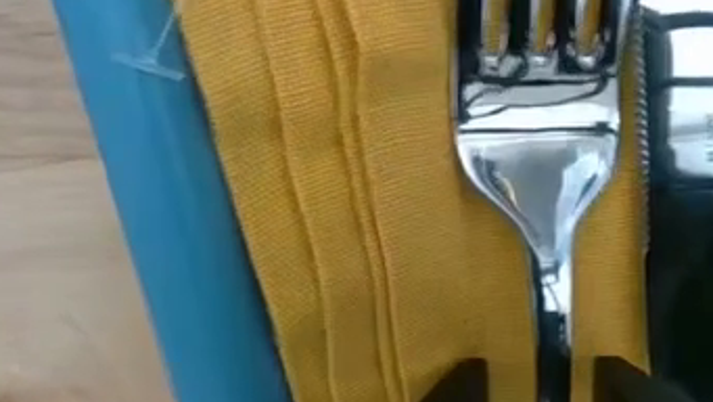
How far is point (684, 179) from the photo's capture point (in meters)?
0.10

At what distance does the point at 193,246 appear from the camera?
0.354ft

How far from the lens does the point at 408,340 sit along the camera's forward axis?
104mm

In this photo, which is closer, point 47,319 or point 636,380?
point 636,380

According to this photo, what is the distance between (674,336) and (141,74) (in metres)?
0.09

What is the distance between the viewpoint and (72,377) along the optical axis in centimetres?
12.6

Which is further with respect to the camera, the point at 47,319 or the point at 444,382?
the point at 47,319

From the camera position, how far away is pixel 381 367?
0.11 meters

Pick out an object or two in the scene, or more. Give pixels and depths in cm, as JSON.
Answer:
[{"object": "ribbed yellow-orange cloth napkin", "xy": [320, 149], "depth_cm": 10.2}, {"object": "knife", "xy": [693, 126], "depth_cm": 9.4}]

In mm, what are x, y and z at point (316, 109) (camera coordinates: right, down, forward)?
(-5, -13, 101)

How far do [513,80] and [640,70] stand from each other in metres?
0.02

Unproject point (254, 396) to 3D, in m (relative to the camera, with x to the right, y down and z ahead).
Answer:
(-0.016, 0.032, 0.111)

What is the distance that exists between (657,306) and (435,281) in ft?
0.12

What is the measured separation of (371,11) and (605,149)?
38 mm

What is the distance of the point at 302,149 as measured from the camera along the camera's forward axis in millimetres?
102

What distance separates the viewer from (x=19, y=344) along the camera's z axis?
4.94 inches

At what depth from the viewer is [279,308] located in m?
0.11
